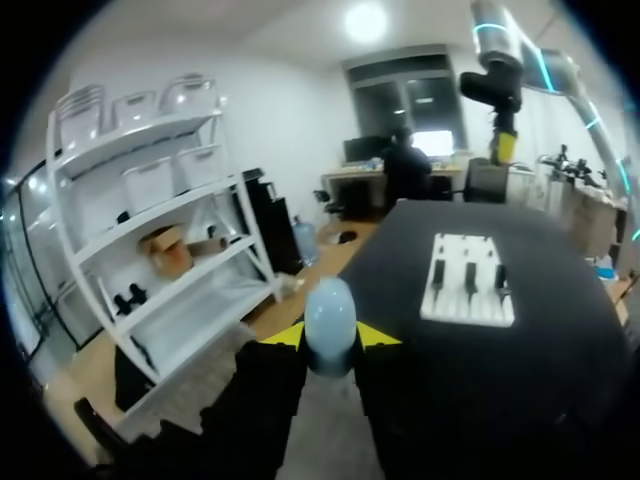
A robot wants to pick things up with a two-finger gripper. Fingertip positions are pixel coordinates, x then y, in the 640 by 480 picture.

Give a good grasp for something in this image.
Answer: [[427, 282], [448, 284]]

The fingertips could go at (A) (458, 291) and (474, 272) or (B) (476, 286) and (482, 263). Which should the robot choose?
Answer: A

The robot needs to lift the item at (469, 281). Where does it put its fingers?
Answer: [[454, 281], [483, 278]]

